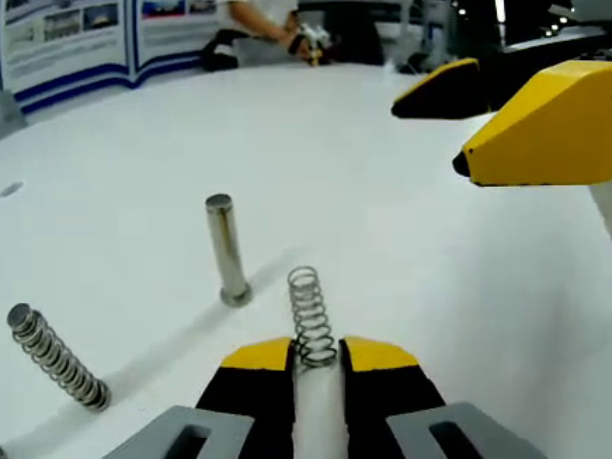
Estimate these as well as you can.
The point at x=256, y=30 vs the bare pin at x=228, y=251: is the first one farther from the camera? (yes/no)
yes

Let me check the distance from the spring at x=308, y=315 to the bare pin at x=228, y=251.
4.9 cm

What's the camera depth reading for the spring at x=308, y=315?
14.1 cm

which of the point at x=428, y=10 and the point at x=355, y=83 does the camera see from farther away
the point at x=428, y=10

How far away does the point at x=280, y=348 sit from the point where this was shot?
9.8 cm

